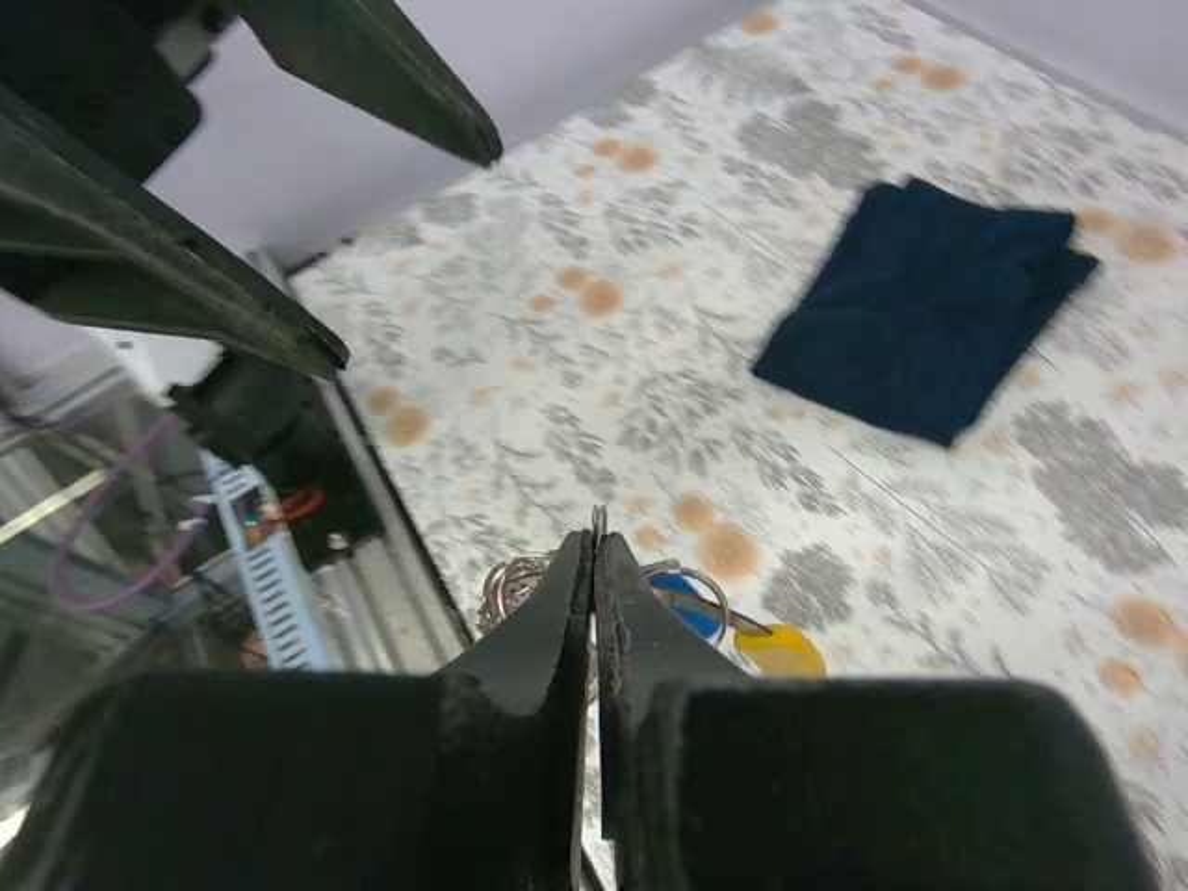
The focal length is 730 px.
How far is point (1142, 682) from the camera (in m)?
0.415
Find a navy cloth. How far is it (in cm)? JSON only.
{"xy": [938, 286], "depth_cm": 53.5}
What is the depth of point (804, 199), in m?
0.652
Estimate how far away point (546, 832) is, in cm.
5.9
